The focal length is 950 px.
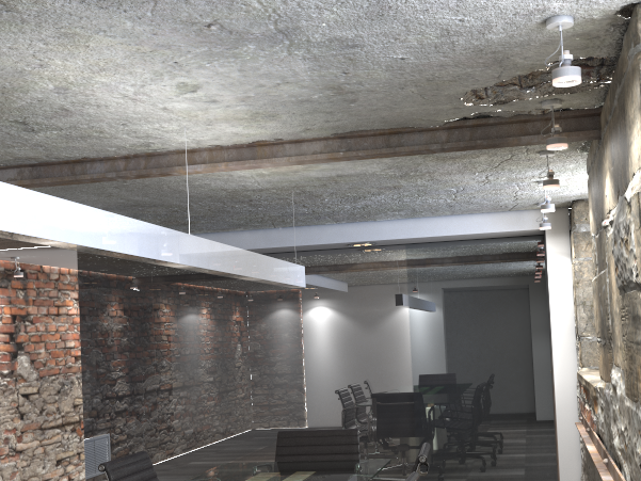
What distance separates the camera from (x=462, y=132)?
370 centimetres

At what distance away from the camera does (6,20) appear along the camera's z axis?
2.34 meters

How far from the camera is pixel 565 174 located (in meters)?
4.97

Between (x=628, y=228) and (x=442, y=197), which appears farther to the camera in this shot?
(x=442, y=197)

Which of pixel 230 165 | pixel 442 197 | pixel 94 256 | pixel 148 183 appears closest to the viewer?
pixel 230 165

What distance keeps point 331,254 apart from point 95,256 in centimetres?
188

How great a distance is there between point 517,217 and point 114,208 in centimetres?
266

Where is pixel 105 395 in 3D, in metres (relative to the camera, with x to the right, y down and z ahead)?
(-1.67, 1.20, 7.32)

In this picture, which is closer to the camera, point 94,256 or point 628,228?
point 628,228

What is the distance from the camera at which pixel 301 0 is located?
90.0 inches

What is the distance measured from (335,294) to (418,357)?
30.5 inches

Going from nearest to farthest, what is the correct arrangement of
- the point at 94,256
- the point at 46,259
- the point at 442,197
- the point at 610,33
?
the point at 610,33
the point at 442,197
the point at 46,259
the point at 94,256

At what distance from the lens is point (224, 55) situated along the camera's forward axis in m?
2.69

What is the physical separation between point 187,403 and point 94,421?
0.77m

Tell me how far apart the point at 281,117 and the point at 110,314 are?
170 inches

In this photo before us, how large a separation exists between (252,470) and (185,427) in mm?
2606

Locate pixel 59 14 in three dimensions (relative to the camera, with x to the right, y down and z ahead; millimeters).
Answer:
(-622, -537, 2309)

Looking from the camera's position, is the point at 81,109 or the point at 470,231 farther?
the point at 470,231

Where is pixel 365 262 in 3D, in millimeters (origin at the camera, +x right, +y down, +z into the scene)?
(331, 167, 6978)

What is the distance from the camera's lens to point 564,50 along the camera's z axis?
250 centimetres

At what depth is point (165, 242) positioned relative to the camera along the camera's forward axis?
3.13 meters

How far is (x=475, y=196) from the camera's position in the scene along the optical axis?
18.5 feet

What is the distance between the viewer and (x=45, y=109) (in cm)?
318
